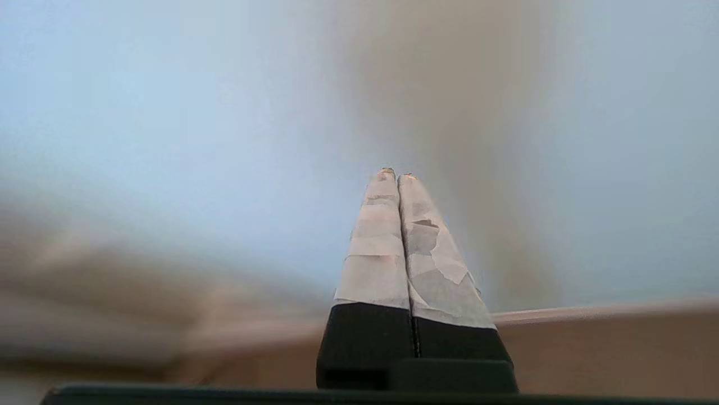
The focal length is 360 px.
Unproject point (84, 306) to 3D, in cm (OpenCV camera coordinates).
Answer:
(-59.2, 22.1, 75.6)

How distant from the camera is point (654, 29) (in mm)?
295

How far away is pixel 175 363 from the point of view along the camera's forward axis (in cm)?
111.3

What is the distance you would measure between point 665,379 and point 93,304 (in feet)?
3.919

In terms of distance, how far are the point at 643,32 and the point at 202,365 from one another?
1.279 meters

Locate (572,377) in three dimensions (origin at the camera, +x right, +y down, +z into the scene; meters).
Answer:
(0.457, 0.383, 0.785)

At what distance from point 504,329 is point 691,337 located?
36.4 cm

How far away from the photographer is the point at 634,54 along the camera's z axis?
30.4 centimetres

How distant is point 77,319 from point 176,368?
0.434 metres

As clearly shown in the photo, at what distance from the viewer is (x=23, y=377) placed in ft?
2.507

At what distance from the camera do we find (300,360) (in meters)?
1.017

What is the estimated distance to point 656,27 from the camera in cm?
29.4

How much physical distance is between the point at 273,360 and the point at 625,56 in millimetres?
1057

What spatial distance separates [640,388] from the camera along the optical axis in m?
0.740

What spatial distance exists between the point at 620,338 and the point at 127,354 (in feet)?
4.016

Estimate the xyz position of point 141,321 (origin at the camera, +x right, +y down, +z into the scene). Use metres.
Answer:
(-0.527, 0.282, 0.849)

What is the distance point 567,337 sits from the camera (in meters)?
0.822

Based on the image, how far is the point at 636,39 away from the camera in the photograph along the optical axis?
29.8 centimetres
